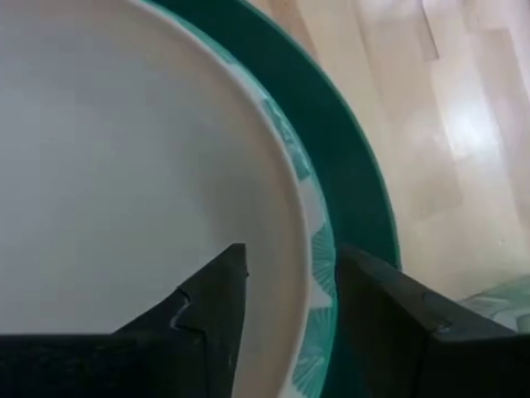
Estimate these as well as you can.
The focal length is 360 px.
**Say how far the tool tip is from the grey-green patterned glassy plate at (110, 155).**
That's about 82 millimetres.

